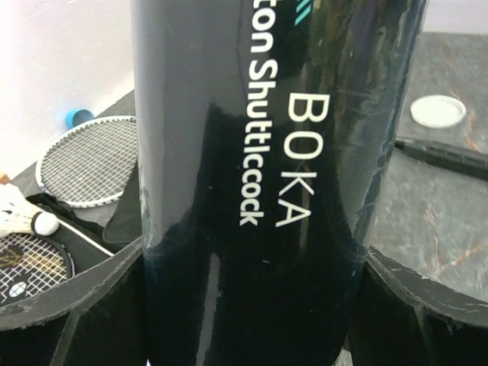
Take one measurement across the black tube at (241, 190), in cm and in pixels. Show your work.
True size ≈ 5.6 cm
Edges: (142, 190), (378, 190)
Apparent size = 378 - 142 = 236 px
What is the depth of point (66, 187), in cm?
53.0
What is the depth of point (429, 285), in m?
0.091
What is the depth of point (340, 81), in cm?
6.9
